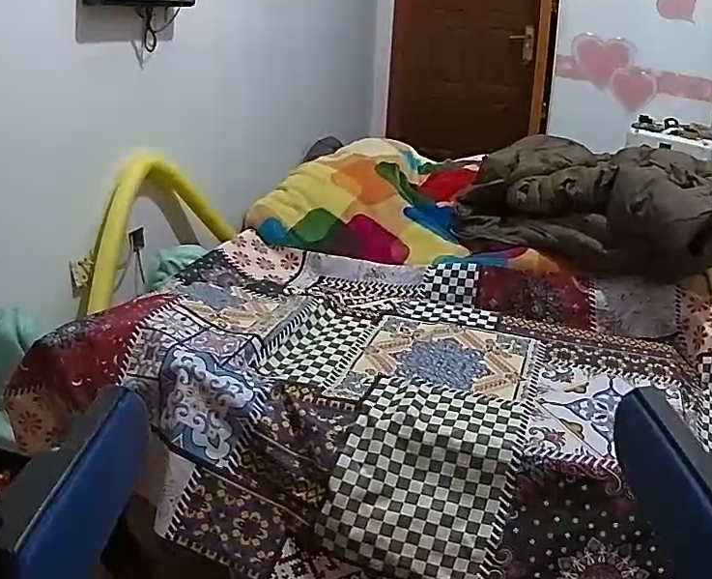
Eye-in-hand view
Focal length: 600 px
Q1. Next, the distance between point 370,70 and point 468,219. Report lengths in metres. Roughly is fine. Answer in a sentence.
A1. Between point 370,70 and point 468,219, the distance is 2.3 metres.

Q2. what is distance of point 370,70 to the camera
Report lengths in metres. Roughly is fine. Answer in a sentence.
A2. The estimated depth of point 370,70 from the camera is 3.2 metres.

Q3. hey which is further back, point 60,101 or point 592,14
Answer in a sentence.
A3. In terms of distance to the camera, between point 60,101 and point 592,14 the larger belongs to point 592,14.

